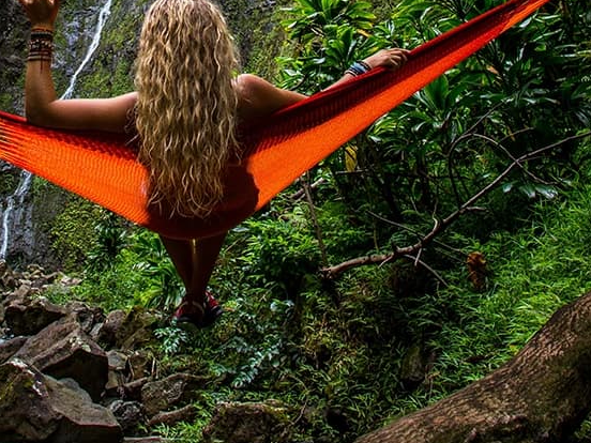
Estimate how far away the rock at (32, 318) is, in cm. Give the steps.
Endpoints: (5, 326), (65, 309)
Real size ≈ 35.6 cm
Size in the image = √((65 - 5)² + (326 - 309)²) = 62 px
Focal length ≈ 630 px
Distance = focal length × real size / size in the image = 630 × 35.6 / 62 = 361.7 cm
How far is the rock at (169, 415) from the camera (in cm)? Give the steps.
Endpoints: (147, 423), (197, 410)
Real size ≈ 18.7 cm
Size in the image = √((197 - 147)² + (423 - 410)²) = 52 px
Distance = focal length × real size / size in the image = 630 × 18.7 / 52 = 226.6 cm
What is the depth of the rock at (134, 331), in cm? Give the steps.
Endpoints: (143, 308), (123, 350)
Real size ≈ 23.9 cm
Size in the image = √((143 - 123)² + (350 - 308)²) = 47 px
Distance = focal length × real size / size in the image = 630 × 23.9 / 47 = 320.4 cm
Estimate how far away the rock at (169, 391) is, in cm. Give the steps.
Endpoints: (140, 402), (205, 381)
Real size ≈ 27.0 cm
Size in the image = √((205 - 140)² + (402 - 381)²) = 68 px
Distance = focal length × real size / size in the image = 630 × 27.0 / 68 = 250.1 cm
